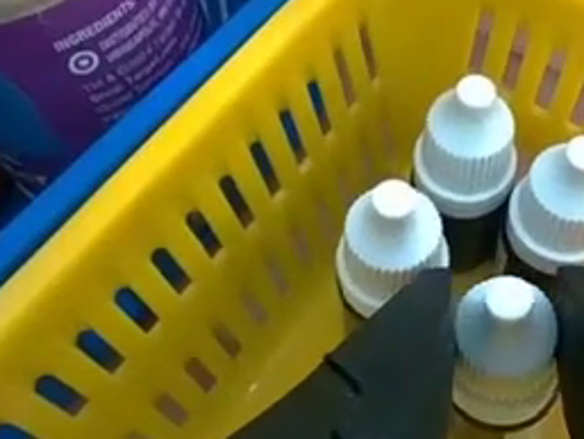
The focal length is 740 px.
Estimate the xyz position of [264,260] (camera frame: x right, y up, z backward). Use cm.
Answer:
(-0.4, -0.7, -13.7)

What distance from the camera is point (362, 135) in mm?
142

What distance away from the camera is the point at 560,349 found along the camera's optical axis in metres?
0.095

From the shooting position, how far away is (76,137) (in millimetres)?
125

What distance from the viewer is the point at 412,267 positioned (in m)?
0.109

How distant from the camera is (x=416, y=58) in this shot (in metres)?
0.133

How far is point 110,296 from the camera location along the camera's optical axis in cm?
11.2

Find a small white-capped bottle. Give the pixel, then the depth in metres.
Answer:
(501, 360), 0.096 metres

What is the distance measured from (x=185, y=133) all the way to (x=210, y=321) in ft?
0.122

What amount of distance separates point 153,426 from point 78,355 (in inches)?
1.04

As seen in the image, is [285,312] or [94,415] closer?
[94,415]

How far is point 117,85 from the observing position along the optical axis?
0.394 ft

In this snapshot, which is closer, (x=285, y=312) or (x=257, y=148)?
(x=257, y=148)

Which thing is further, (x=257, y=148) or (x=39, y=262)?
(x=257, y=148)

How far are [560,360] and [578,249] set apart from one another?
2.1 cm

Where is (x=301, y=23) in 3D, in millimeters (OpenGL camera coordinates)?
(2, 30, -116)

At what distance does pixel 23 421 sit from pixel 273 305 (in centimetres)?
4.9

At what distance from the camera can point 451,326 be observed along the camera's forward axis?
8.8 cm
